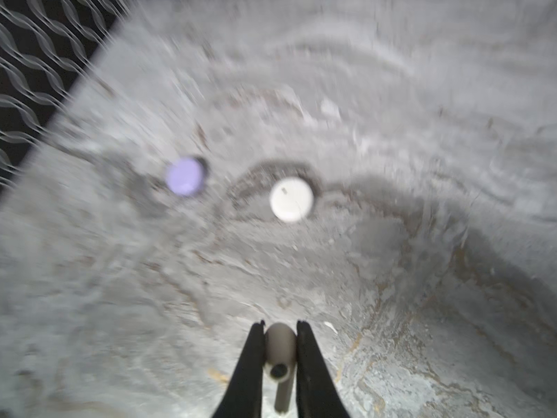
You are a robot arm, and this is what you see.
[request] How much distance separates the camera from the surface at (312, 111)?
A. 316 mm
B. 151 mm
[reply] A. 316 mm
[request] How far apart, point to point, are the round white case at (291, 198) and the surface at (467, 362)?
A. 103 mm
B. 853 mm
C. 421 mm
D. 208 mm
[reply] D. 208 mm
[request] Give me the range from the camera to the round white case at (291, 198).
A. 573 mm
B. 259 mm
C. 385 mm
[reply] B. 259 mm
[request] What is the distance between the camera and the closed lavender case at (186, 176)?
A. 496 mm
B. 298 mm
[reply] B. 298 mm
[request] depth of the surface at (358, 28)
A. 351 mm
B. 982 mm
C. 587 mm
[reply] A. 351 mm
